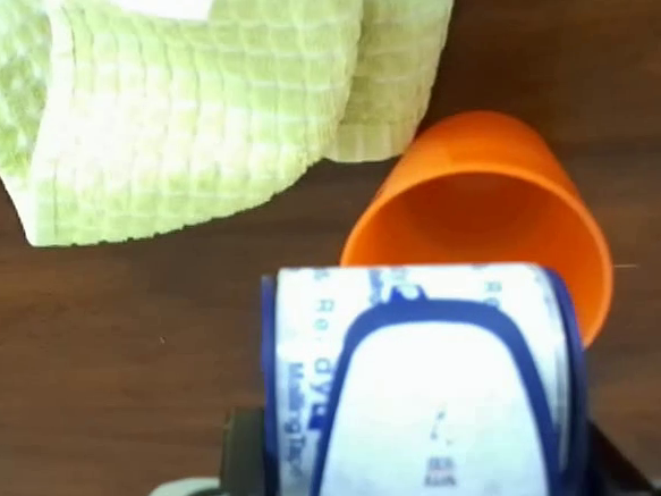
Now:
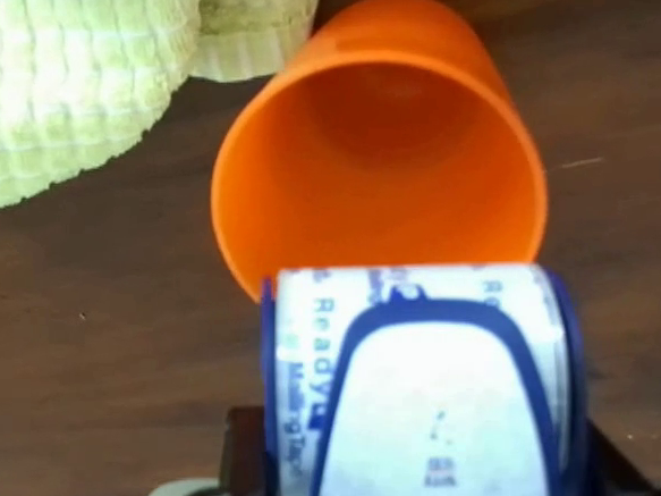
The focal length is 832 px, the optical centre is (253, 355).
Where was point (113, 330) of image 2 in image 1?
[187, 356]
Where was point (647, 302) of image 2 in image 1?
[656, 389]
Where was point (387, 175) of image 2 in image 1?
[460, 255]
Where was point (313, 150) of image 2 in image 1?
[403, 227]
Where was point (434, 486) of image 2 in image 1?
moved
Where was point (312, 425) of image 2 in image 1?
moved
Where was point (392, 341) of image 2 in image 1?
moved
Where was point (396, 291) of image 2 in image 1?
moved
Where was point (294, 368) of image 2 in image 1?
moved
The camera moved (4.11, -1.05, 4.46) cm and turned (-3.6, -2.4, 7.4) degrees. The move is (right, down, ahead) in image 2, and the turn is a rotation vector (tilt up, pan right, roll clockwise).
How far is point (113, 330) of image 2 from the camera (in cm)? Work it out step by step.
Same point in image 1: (187, 356)
Lens distortion: small
Without the rotation = (187, 356) rotated by (3.6, 2.4, -7.4) degrees = (219, 310)
Parallax in x = 219 − 113 = 106 px
Pixels from centre = 219 − 253 = -34 px
Depth = (focal length × move right − pixels from centre × move ahead) ÷ parallax = (832 × 4.11 − (-34) × 4.46) ÷ 106 = (3419.52 − (-151.64)) ÷ 106 = 3571.16 ÷ 106 = 33.7 cm
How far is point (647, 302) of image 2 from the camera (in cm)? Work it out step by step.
Same point in image 1: (656, 389)
Lens distortion: small
Without the rotation = (656, 389) rotated by (3.6, 2.4, -7.4) degrees = (698, 281)
Parallax in x = 698 − 647 = 51 px
Pixels from centre = 698 − 253 = 445 px
Depth = (focal length × move right − pixels from centre × move ahead) ÷ parallax = (832 × 4.11 − 445 × 4.46) ÷ 51 = (3419.52 − 1984.7) ÷ 51 = 1434.82 ÷ 51 = 28.1 cm
